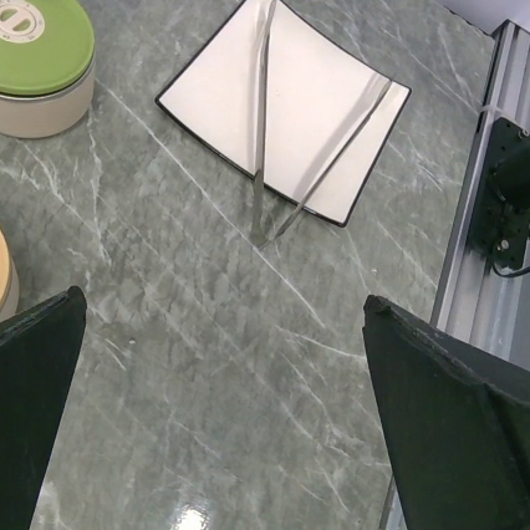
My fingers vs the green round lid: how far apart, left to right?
17.5 cm to the left
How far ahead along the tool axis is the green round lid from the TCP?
27.9 cm
